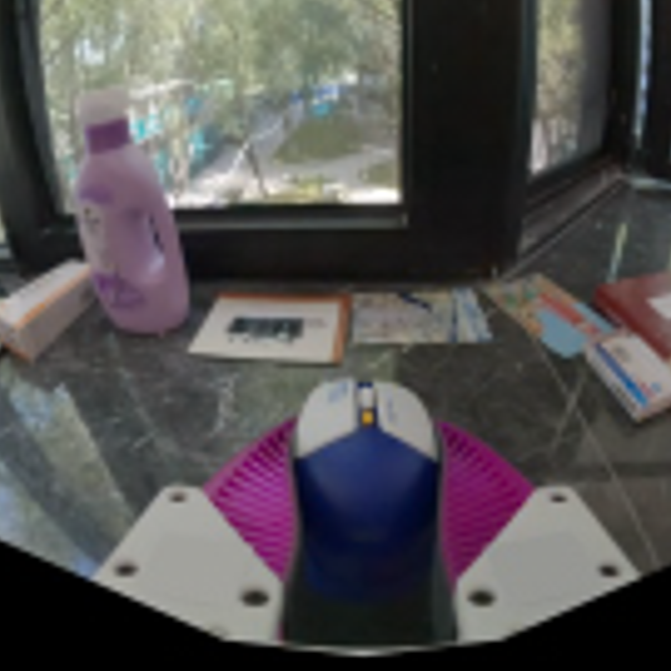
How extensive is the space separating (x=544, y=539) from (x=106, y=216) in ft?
1.462

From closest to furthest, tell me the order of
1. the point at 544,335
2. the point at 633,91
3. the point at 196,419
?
1. the point at 196,419
2. the point at 544,335
3. the point at 633,91

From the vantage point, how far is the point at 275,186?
526 mm

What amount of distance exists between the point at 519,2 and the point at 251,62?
0.314 meters

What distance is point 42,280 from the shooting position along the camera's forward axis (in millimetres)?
482

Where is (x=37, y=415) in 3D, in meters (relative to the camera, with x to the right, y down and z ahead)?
(-0.307, 0.097, 0.365)

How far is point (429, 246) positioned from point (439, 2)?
11.05 inches

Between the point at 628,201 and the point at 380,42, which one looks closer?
the point at 380,42

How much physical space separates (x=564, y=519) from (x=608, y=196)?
949mm

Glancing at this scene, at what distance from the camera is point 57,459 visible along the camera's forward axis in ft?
1.063

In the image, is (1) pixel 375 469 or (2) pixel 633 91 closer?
(1) pixel 375 469

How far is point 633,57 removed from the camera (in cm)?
68.4

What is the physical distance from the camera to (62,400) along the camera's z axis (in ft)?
1.263

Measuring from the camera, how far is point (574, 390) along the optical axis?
367 millimetres

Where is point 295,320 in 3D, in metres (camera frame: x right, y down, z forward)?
(-0.044, -0.016, 0.483)

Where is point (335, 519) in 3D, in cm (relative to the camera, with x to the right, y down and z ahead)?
(-0.1, 5.6, 12.4)

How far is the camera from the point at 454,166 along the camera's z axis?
436mm

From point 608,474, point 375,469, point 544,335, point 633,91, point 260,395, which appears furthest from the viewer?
point 633,91

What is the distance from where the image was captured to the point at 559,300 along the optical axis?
48.6 cm

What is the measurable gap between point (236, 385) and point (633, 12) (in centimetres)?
112.8

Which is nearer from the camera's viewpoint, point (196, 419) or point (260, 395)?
point (196, 419)

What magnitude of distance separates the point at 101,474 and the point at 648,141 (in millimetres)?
1241

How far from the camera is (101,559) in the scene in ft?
0.828
